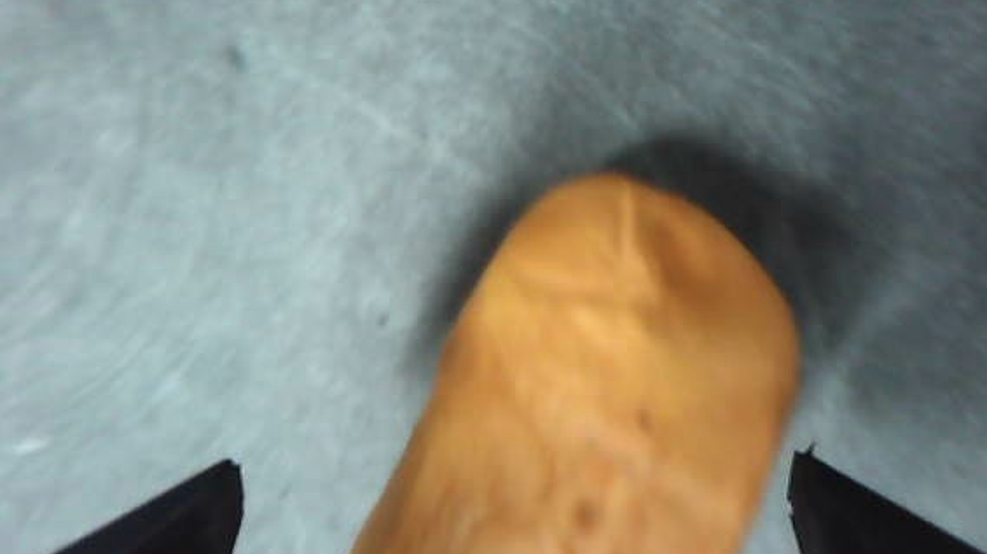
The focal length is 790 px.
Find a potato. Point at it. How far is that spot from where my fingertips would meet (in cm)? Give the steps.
Where the fingertips would meet: at (521, 483), depth: about 12.3 cm
Potato: at (561, 516), depth: about 10.2 cm
Ahead = object depth - fingertip depth = 10.2 - 12.3 = -2.1 cm
Right of the fingertips: about 0.5 cm
Down from the fingertips: about -0.1 cm
Straight-line distance = sqrt(ahead^2 + right^2 + down^2) = sqrt((-2.1)^2 + 0.5^2 + (-0.1)^2) = 2.2 cm
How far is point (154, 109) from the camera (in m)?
0.152
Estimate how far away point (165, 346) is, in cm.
16.2
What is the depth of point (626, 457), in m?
0.101
